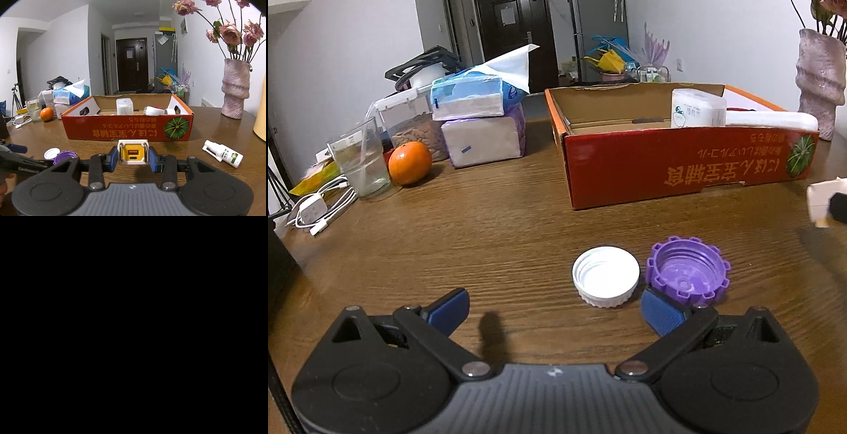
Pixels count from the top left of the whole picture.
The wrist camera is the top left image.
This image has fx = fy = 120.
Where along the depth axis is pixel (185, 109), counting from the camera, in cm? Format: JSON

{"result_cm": 30.1}

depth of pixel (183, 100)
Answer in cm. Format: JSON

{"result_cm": 188.5}

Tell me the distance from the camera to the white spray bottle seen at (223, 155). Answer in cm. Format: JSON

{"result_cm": 18.9}

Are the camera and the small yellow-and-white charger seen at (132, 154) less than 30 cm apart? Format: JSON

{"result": true}

